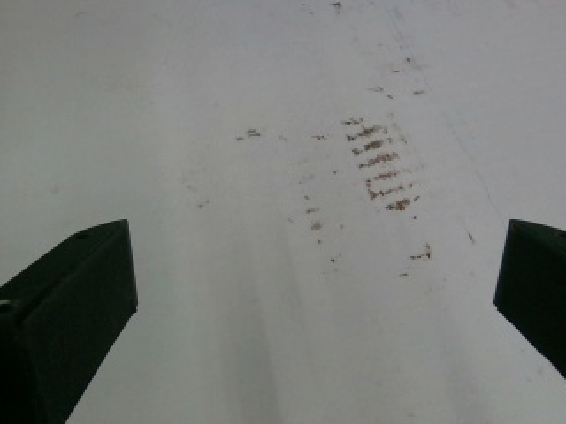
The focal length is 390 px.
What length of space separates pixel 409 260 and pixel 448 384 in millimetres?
67

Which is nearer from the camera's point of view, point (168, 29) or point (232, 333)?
point (232, 333)

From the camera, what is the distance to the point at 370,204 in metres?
0.236

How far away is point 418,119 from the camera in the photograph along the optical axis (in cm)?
26.6

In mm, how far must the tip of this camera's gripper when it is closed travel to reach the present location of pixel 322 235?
113

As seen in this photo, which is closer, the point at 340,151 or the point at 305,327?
the point at 305,327

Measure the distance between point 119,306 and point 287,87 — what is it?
0.216 metres

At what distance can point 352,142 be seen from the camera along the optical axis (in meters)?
0.253

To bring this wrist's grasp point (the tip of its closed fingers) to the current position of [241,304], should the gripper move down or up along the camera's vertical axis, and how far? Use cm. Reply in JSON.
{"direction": "down", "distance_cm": 4.1}

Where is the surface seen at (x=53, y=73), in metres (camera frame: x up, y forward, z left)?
(0.093, 0.255, 0.154)

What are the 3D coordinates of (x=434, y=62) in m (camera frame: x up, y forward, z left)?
(0.113, 0.290, -0.114)

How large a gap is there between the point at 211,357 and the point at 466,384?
0.433 feet

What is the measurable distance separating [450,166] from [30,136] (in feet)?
0.873

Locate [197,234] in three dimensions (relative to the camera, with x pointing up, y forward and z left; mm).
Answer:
(-13, 218, 49)

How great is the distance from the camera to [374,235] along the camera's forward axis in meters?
0.227

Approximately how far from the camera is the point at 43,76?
25.3cm

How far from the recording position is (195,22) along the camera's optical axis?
28.6 centimetres

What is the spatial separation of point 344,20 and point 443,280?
210 millimetres

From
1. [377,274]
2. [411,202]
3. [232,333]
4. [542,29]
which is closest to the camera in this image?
[232,333]

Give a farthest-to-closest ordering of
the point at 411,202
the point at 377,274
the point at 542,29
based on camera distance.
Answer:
the point at 542,29 > the point at 411,202 > the point at 377,274

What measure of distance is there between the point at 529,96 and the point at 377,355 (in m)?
0.226

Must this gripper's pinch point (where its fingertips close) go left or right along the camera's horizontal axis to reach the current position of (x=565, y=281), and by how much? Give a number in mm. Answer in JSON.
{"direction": "right", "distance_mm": 48}

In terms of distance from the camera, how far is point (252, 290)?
0.208m

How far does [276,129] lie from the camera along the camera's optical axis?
25.2 cm

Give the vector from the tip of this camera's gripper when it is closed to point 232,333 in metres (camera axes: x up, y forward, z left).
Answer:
(-0.054, 0.085, 0.034)

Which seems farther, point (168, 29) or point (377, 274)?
point (168, 29)

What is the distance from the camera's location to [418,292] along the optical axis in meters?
0.216
